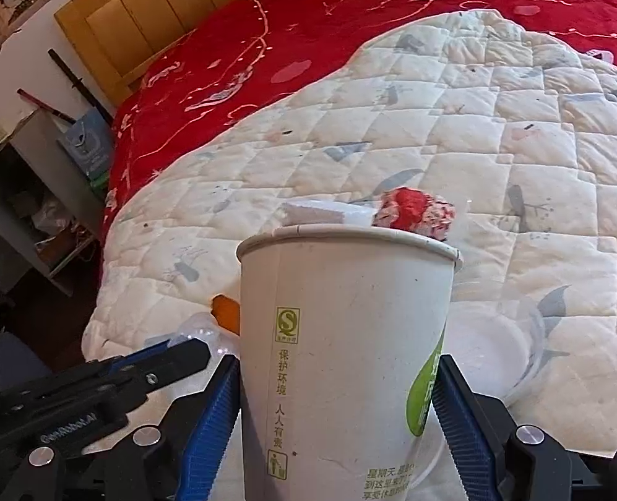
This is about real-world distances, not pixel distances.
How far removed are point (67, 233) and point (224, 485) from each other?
1666 mm

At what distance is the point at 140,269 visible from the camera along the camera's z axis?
0.404m

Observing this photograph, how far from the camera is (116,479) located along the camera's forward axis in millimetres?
58

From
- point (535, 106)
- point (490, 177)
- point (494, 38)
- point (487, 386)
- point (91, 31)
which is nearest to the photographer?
point (487, 386)

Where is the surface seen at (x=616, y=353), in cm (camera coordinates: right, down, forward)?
(16.0, 5.3, 14.6)

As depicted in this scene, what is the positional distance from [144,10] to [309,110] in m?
1.421

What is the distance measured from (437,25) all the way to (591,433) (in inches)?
24.34

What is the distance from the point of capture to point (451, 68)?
1.542 ft

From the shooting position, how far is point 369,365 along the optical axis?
0.088 metres

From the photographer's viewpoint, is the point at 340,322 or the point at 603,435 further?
the point at 603,435

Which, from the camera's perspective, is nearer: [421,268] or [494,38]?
[421,268]

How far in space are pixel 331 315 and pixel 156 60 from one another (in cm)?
168.3

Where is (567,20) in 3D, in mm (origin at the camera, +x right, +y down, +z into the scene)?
(460, -432, 480)

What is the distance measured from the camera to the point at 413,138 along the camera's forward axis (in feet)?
1.224

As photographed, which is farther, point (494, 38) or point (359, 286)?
point (494, 38)

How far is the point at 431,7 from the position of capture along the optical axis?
2.374 ft

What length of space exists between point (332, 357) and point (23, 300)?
2560 millimetres

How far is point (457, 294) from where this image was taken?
0.237 metres

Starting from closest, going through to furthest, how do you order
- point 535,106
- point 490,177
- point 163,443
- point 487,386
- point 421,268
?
point 163,443 < point 421,268 < point 487,386 < point 490,177 < point 535,106

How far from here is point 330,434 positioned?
0.086m

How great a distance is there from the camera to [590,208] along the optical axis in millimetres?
231

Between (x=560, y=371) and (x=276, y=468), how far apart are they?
15.6cm

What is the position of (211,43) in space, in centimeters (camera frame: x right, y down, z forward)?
(-35.9, -74.5, 119.8)
